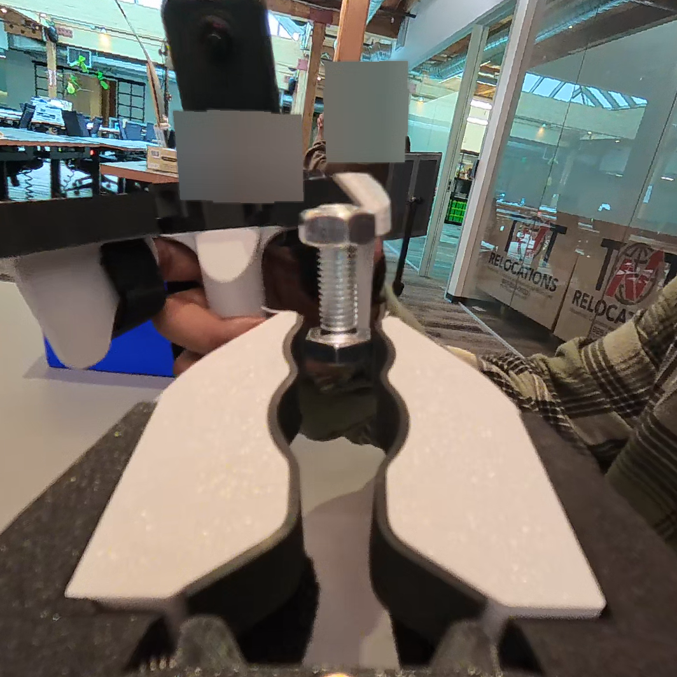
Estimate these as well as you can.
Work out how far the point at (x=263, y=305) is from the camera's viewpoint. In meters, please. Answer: 0.22 m
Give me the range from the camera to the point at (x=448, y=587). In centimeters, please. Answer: 6 cm
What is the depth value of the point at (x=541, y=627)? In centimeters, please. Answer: 6 cm
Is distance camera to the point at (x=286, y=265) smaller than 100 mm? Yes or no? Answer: No
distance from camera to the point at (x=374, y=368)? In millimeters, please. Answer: 125 mm
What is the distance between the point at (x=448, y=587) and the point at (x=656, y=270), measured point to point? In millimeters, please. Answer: 3038 mm
